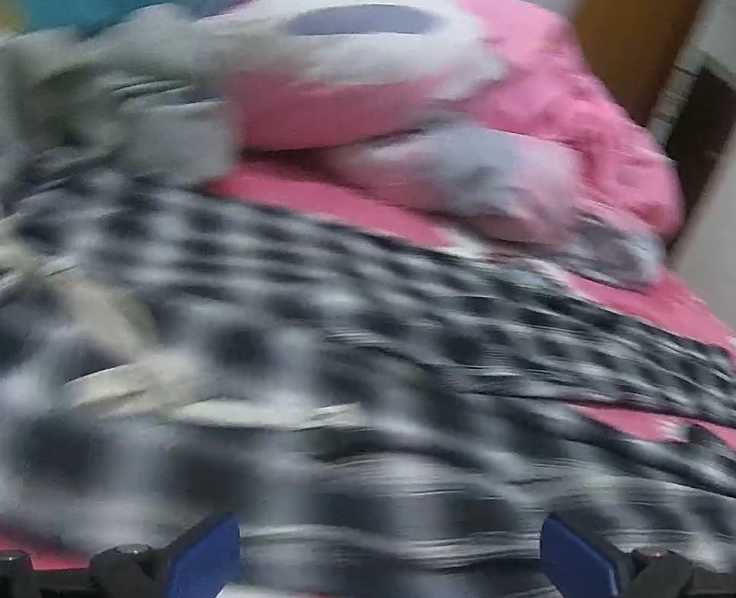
Range to the spot at pixel (291, 472)? A rough figure will do. Answer in a sentence.
That's 24 cm.

From this vantage point, how far off is the spot at pixel (640, 508)? A rough figure will do. Tell me briefly.
About 29 cm from the camera.

Could you work out the distance between the spot at pixel (559, 133) and the spot at pixel (261, 527)? A rough figure will do. Tell me briefly.
Straight line: 97 cm.

The spot at pixel (112, 285) — depth? A rough figure will do. Tell me briefly.
Somewhere near 32 cm.

Of the spot at pixel (261, 527) and the spot at pixel (197, 8), is the latter farther from the camera? (yes/no)
yes

Give me the direct distance from the spot at pixel (640, 508) to the spot at pixel (112, 285). A rough figure will do. Tell me briefly.
Approximately 34 cm.

The spot at pixel (559, 133) — depth? A rough figure will do. Tell me briefly.
Around 100 cm.

